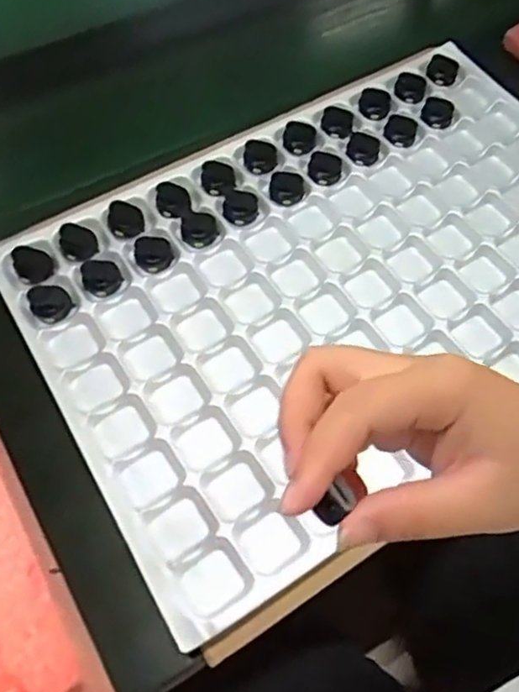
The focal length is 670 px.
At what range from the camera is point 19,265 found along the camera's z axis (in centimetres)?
56.0

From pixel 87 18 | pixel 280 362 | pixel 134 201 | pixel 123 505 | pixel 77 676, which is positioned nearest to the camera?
pixel 77 676

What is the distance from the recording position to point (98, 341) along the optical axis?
0.543 metres

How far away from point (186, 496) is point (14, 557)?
0.718 feet

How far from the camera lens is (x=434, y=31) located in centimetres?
96.9

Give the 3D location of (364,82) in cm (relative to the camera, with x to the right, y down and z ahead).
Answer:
(10.6, -26.4, 65.6)

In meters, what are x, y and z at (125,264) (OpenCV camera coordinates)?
(-0.110, -0.068, 0.563)

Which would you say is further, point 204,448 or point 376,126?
point 376,126

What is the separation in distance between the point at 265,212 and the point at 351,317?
0.128 metres

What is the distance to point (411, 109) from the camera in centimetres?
64.1

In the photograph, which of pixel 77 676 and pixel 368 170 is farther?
pixel 368 170

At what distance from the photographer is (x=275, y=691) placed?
55.2 centimetres

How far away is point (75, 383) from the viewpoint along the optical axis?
531mm

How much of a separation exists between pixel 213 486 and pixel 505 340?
0.813 ft

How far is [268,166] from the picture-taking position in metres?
0.615

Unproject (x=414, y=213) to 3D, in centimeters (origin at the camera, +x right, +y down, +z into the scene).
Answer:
(13.8, -11.8, 58.7)

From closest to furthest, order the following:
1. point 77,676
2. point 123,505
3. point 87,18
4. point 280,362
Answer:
1. point 77,676
2. point 123,505
3. point 280,362
4. point 87,18

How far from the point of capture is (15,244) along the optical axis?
0.573 metres

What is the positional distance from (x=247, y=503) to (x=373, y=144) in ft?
1.153

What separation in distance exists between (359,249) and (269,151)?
132mm

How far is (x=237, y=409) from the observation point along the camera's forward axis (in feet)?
1.651

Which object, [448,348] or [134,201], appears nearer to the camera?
[448,348]

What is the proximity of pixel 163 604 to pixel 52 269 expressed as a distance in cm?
28.7
